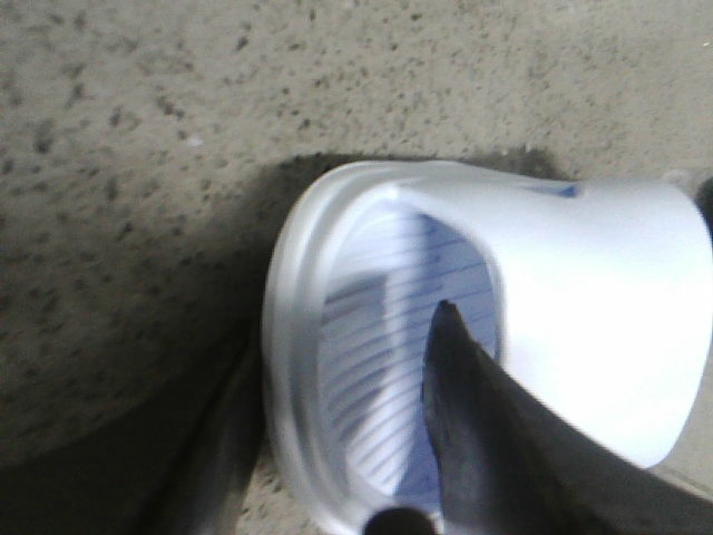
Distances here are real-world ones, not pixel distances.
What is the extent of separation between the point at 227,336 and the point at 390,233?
4.7cm

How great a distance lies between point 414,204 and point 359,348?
3.7 centimetres

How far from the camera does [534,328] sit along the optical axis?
0.125 metres

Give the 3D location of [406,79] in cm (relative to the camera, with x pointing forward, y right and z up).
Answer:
(15.5, 1.4, 4.6)

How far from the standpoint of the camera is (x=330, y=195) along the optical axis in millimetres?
119

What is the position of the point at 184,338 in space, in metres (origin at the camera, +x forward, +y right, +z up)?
(0.114, -0.036, -0.020)

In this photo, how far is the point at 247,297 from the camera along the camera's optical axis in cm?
12.4

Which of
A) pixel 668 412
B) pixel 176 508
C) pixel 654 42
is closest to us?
pixel 176 508

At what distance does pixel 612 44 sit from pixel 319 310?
0.201 meters

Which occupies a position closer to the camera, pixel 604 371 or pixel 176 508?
pixel 176 508

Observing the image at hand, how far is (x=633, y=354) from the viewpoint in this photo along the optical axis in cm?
14.0

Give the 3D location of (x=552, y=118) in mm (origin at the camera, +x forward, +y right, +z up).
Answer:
(211, 75, 48)

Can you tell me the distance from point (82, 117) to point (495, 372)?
85 mm

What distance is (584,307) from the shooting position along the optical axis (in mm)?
131

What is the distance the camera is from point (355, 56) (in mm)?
142

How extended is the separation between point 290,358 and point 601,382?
0.263 ft

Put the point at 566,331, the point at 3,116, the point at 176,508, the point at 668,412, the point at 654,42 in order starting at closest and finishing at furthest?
the point at 176,508, the point at 3,116, the point at 566,331, the point at 668,412, the point at 654,42

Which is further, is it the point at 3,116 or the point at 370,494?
the point at 370,494

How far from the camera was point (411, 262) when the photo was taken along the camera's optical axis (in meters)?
0.138

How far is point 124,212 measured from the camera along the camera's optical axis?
0.344ft

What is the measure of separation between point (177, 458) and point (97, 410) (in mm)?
44

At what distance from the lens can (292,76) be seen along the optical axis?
0.129 m

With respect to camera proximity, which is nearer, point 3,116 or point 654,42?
point 3,116
